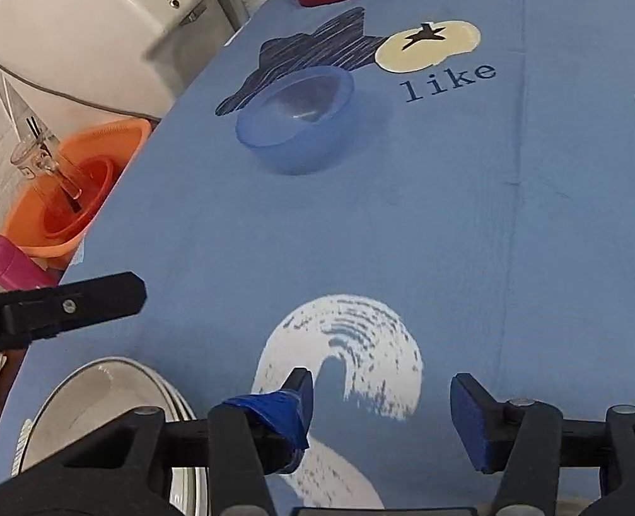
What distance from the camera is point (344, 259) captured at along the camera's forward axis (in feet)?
1.010

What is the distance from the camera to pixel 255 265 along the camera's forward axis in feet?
1.109

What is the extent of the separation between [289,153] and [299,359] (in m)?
0.160

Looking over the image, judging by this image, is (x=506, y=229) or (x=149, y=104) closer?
(x=506, y=229)

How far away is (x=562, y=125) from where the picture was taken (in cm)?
30.1

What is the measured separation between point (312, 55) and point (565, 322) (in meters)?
0.408

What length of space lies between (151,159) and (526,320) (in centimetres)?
43.1

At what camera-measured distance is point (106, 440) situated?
0.255ft

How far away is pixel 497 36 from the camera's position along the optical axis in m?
0.396

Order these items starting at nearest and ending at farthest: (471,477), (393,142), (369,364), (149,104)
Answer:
(471,477) < (369,364) < (393,142) < (149,104)

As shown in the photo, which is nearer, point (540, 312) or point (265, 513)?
point (265, 513)

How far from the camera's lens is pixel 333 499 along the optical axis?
22.0 centimetres

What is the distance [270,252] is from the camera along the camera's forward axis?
1.113ft

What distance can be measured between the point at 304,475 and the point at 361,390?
5.7cm

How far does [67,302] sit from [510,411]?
0.535ft

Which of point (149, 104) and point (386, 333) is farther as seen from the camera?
point (149, 104)

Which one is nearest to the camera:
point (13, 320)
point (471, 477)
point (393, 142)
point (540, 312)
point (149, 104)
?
point (13, 320)

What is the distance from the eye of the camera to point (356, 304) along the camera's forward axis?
285 mm

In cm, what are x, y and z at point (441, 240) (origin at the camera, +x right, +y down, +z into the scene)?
(7.7, -1.1, 28.6)

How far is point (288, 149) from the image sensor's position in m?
0.349

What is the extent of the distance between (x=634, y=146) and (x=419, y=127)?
16.6 cm

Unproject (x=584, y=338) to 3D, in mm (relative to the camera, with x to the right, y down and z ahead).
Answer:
(137, 42, 214)

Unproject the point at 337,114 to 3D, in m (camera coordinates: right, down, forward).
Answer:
(0.013, -0.106, 0.338)
